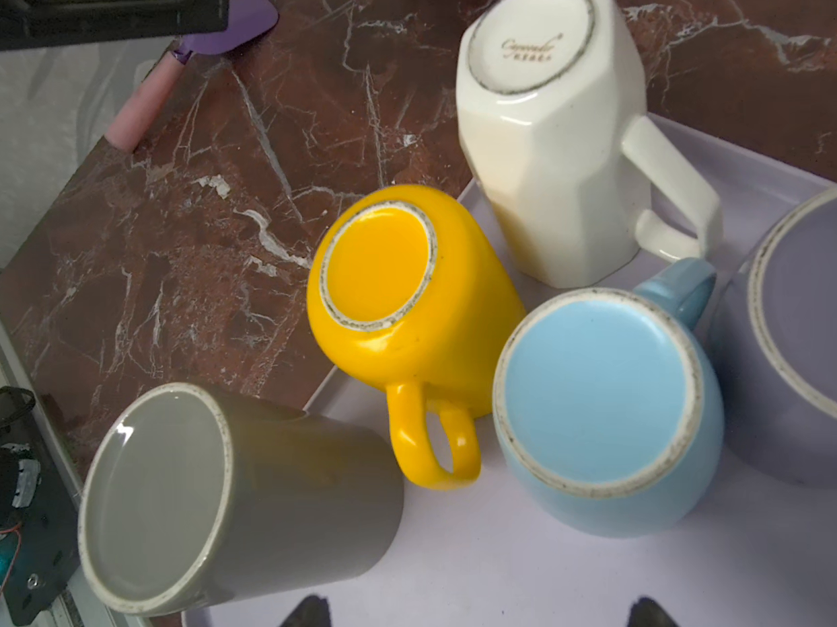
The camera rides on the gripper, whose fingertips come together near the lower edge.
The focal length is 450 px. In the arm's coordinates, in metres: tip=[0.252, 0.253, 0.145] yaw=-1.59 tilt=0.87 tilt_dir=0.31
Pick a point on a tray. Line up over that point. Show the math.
Tray: at (751, 580)
Spot straight below the gripper: (570, 568)
Error right in the image ≈ 0.074 m
Error up in the image ≈ -0.004 m
Image right, in the arm's axes = (cos(yaw), sin(yaw)) = (cos(-1.59), sin(-1.59)) = (-0.019, -1.000)
Image up, in the arm's axes = (-sin(yaw), cos(yaw)) = (1.000, -0.019)
Move = error right * image right + error up * image up = 0.074 * (-0.019, -1.000) + (-0.004) * (1.000, -0.019) = (-0.005, -0.074) m
Target = tip + move = (0.252, 0.253) + (-0.005, -0.074) = (0.247, 0.179) m
Distance to move = sqrt((-0.005)^2 + (-0.074)^2) = 0.074 m
Already lined up (within 0.02 m)? 0.074 >= 0.02, so no
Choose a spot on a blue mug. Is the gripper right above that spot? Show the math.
Blue mug: at (601, 399)
Spot straight below the gripper: (570, 568)
Error right in the image ≈ 0.029 m
Error up in the image ≈ 0.048 m
Image right, in the arm's axes = (cos(yaw), sin(yaw)) = (cos(-1.59), sin(-1.59)) = (-0.019, -1.000)
Image up, in the arm's axes = (-sin(yaw), cos(yaw)) = (1.000, -0.019)
Move = error right * image right + error up * image up = 0.029 * (-0.019, -1.000) + 0.048 * (1.000, -0.019) = (0.047, -0.030) m
Target = tip + move = (0.252, 0.253) + (0.047, -0.030) = (0.299, 0.223) m
Distance to move = sqrt(0.047^2 + (-0.030)^2) = 0.056 m
Lined up (within 0.02 m)? 0.056 >= 0.02, so no
